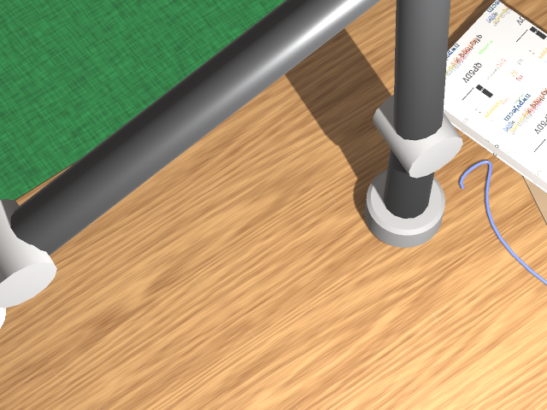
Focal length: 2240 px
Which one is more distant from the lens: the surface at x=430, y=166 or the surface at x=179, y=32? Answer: The surface at x=179, y=32
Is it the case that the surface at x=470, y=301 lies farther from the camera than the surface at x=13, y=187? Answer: No
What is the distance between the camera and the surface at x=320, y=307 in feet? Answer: 7.1ft
